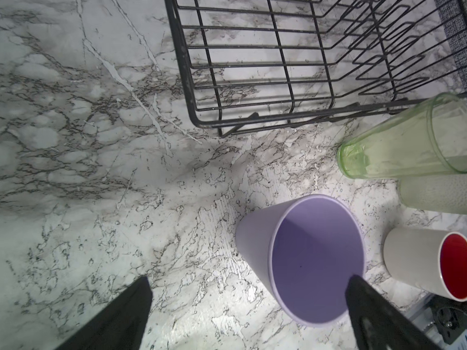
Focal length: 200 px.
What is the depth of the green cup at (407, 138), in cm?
21.5
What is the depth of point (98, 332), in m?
0.06
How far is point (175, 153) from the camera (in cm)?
25.0
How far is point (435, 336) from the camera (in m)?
0.35
